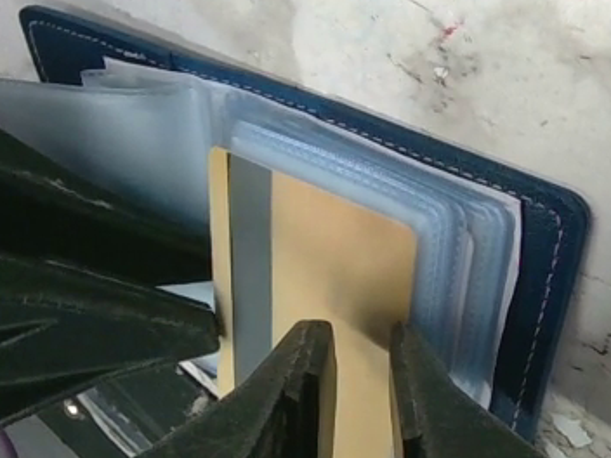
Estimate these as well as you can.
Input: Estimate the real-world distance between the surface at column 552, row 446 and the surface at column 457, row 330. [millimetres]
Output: approx 33 millimetres
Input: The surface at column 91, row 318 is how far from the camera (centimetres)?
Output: Depth: 17.0 centimetres.
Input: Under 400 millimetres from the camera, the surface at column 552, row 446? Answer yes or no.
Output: Yes.
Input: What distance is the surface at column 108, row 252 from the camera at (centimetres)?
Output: Roughly 18.8 centimetres from the viewpoint.
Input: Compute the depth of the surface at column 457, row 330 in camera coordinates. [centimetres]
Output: Somewhere near 14.2 centimetres.
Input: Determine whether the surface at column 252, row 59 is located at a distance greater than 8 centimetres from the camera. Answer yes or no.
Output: Yes.
